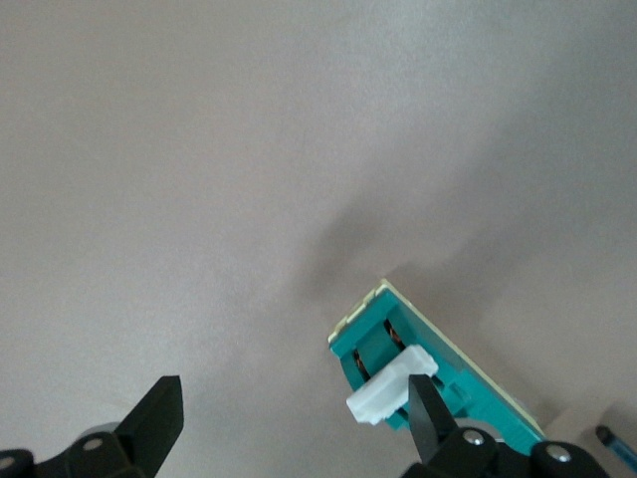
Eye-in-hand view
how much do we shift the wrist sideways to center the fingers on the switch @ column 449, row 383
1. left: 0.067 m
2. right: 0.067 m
2. right: 0.067 m
